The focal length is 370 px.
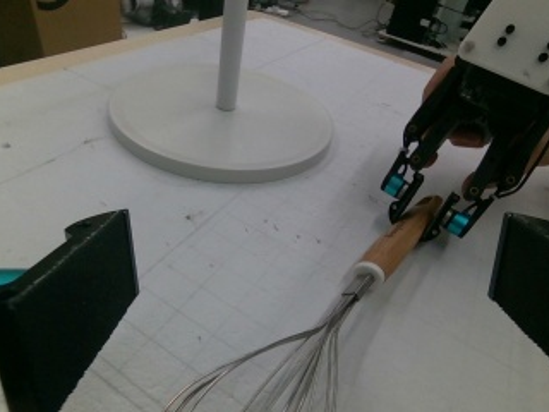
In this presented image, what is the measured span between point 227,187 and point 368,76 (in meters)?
0.34

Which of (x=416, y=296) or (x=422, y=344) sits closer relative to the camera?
(x=422, y=344)

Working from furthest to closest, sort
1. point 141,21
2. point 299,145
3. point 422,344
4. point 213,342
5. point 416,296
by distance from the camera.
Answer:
point 141,21 → point 299,145 → point 416,296 → point 422,344 → point 213,342

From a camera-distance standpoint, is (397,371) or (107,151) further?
(107,151)

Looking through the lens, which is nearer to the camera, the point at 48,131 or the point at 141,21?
the point at 48,131

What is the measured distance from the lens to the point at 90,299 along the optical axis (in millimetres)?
75

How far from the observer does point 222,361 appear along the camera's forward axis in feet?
0.57

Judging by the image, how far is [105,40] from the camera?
1.73 meters

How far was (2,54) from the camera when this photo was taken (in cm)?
159.6

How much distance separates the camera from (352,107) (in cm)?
43.5

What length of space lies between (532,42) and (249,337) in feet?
0.67

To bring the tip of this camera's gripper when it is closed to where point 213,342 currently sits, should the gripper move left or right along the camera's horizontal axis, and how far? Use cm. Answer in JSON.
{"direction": "left", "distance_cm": 4.0}

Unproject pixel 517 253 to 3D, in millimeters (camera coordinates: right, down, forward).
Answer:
(57, 11, 87)

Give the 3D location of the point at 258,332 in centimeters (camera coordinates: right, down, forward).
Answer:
(-0.8, 6.4, 19.0)

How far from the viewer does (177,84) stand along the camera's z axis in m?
0.37

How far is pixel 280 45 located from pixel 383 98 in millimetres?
194

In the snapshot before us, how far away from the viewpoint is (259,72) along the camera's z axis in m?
0.44

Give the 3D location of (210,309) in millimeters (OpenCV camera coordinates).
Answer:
(-34, 55, 195)

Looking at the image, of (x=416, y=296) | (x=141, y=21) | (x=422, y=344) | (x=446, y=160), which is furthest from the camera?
(x=141, y=21)

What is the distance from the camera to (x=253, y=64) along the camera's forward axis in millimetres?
486

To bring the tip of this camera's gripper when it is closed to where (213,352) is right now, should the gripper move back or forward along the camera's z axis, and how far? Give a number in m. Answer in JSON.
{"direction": "forward", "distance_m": 0.065}

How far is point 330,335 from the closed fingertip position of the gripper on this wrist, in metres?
0.10

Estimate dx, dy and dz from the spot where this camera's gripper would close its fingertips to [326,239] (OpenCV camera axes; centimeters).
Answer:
(2.5, 1.6, 14.1)

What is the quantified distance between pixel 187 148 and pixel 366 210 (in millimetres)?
147

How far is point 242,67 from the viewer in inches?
18.52

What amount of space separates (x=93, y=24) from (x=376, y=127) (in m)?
1.69

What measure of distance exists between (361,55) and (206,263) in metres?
0.50
